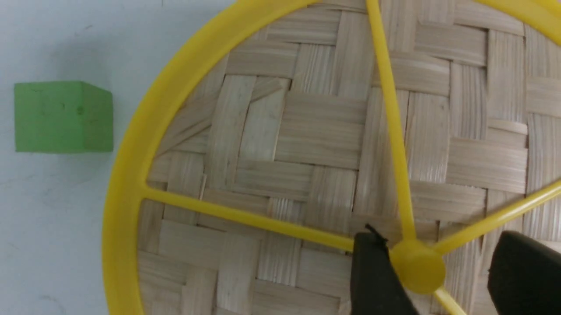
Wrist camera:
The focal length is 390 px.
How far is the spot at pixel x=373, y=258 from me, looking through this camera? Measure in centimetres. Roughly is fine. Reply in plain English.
The spot at pixel x=373, y=258 sits about 10 cm away.
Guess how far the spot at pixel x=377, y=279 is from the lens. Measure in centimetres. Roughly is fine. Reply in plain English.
The depth is 9 cm.
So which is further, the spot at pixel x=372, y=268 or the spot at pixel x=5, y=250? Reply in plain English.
My answer is the spot at pixel x=5, y=250.
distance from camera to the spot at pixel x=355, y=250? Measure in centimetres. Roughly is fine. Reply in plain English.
It's 11 cm away.
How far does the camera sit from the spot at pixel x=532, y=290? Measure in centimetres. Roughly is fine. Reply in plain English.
9 cm from the camera.
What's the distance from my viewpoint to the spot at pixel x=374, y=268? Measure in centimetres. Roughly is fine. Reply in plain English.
It's roughly 9 cm from the lens.
